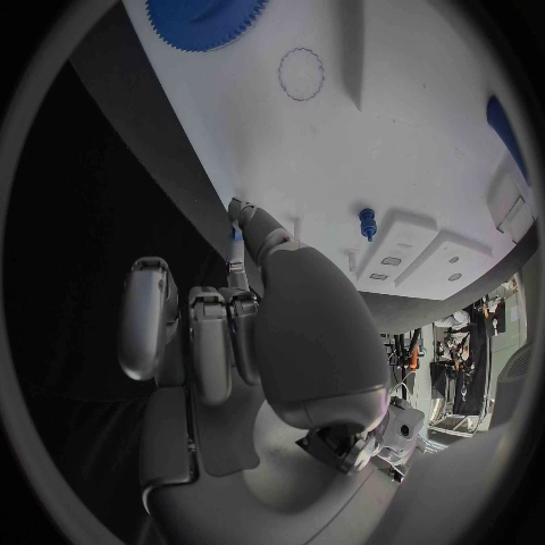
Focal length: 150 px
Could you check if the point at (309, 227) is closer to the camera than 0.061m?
no
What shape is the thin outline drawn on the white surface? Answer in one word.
Circle
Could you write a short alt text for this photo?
A fisheye view of a dark grey robot hand reaching toward a white surface with blue parts on it.
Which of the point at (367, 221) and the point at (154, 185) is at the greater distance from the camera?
the point at (154, 185)
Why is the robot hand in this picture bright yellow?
The robot hand isn't yellow; it is dark grey.
